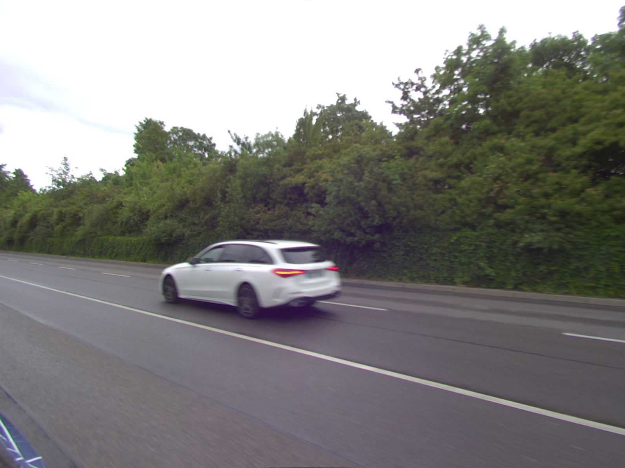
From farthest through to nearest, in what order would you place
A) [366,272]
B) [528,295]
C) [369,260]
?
[528,295], [369,260], [366,272]

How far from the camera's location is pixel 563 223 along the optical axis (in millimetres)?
9433

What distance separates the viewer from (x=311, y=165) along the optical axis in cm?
1625

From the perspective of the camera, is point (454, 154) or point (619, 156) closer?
point (619, 156)

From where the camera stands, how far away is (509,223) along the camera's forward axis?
405 inches

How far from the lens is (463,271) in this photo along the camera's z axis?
1073cm

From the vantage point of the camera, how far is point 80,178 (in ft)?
138

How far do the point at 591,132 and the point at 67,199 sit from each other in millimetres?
38725

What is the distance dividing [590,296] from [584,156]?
11.6ft

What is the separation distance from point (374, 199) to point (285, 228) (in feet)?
15.2

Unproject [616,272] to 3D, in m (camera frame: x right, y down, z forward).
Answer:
(6.67, 0.83, 8.56)

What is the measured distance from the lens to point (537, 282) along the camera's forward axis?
9.52m

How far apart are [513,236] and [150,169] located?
1123 inches

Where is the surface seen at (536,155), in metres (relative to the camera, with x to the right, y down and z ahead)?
(5.90, -2.01, 10.30)

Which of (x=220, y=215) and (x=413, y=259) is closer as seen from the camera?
(x=413, y=259)

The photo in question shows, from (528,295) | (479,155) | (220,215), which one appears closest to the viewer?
(528,295)

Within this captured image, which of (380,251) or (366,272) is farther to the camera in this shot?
(380,251)

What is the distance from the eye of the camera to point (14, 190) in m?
59.5

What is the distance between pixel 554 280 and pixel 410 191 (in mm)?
4680

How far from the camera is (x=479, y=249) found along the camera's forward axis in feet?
34.7

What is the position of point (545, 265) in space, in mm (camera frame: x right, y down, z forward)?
(5633, 728, 9462)

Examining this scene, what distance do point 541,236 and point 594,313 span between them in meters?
2.40

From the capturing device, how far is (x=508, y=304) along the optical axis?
27.0 feet
